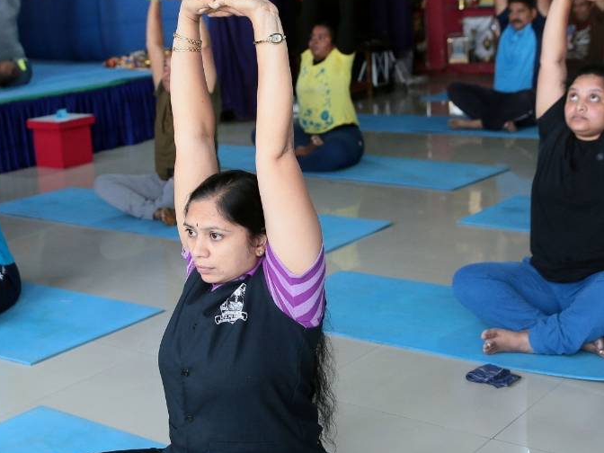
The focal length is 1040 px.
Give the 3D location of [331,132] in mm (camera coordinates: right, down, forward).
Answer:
(167, -531, 5927)

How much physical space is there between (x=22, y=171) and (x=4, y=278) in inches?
114

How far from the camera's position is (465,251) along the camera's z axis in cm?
421

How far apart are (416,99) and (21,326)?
215 inches

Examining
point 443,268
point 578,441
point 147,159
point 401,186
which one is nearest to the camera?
point 578,441

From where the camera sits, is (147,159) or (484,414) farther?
(147,159)

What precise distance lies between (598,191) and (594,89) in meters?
0.29

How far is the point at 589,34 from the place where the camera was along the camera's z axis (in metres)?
8.07

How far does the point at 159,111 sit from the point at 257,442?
315 cm

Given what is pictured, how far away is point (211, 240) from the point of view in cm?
186

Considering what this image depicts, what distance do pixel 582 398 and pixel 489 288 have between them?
0.53m

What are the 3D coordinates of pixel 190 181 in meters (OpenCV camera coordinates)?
(-0.22, -0.09, 2.06)

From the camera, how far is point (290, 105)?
1.84 m

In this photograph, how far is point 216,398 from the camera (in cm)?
189

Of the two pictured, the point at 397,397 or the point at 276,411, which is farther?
the point at 397,397

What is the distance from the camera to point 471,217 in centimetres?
471

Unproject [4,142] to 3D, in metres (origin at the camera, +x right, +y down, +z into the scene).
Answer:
(-1.81, -0.51, 6.49)

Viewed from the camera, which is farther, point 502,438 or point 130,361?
point 130,361

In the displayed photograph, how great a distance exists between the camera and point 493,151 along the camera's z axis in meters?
6.19

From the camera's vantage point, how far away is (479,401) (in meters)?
2.78

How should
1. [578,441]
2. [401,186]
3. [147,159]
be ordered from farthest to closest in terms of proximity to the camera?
[147,159] → [401,186] → [578,441]

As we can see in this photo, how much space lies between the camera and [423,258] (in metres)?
4.14

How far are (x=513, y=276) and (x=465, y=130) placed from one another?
3.82 metres
